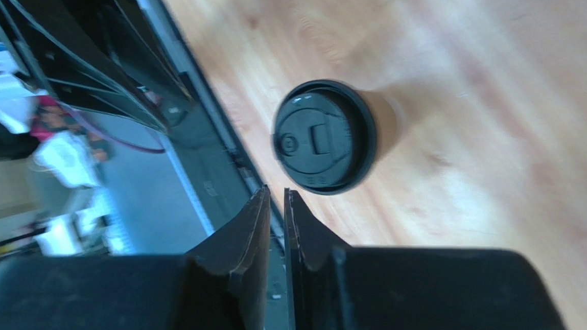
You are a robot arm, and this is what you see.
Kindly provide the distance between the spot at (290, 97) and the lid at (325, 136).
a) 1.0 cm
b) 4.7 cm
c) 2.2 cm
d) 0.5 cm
b
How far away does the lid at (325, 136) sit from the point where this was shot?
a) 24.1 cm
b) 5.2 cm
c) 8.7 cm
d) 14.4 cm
a
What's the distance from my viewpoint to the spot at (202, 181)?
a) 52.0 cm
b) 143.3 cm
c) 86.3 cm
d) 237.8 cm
a
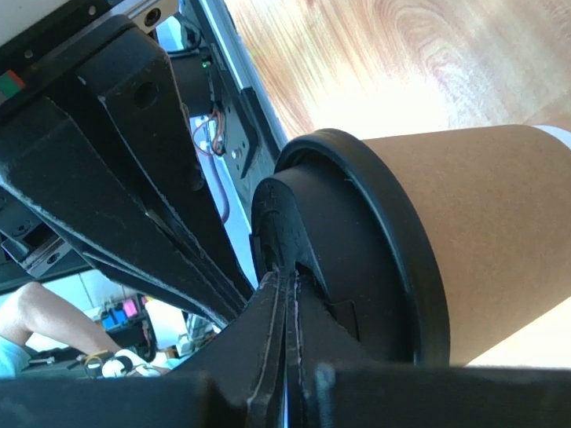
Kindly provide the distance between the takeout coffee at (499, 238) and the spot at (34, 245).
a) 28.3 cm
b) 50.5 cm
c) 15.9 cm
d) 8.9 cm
c
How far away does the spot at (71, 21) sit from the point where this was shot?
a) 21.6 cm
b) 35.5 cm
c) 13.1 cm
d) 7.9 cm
c
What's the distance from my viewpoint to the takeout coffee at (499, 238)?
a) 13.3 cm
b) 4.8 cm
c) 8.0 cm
a
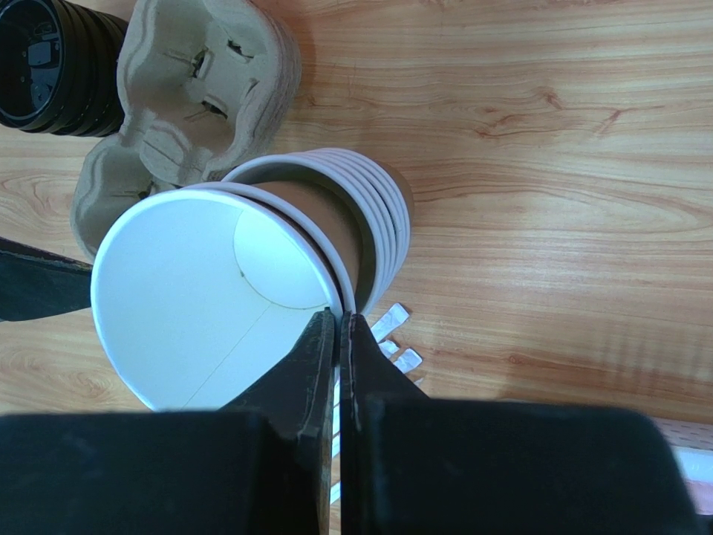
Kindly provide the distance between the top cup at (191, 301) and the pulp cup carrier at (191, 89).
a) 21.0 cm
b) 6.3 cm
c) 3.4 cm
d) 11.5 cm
a
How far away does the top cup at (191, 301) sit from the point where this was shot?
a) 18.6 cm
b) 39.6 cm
a
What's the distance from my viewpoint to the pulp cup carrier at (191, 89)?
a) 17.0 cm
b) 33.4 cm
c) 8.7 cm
b
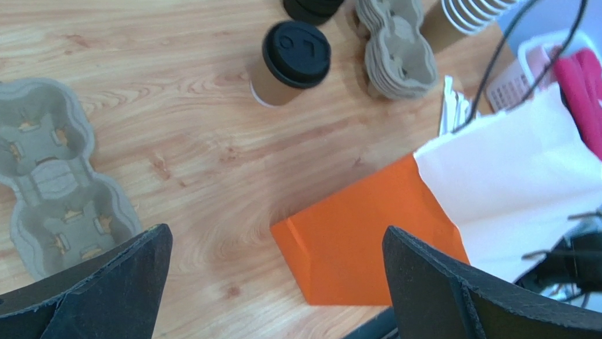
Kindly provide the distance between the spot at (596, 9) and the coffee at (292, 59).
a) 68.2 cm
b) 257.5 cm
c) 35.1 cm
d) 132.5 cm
a
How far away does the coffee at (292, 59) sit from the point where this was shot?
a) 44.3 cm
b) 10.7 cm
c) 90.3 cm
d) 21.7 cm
a
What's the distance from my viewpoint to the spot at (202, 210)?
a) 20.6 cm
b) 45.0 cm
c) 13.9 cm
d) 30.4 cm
b
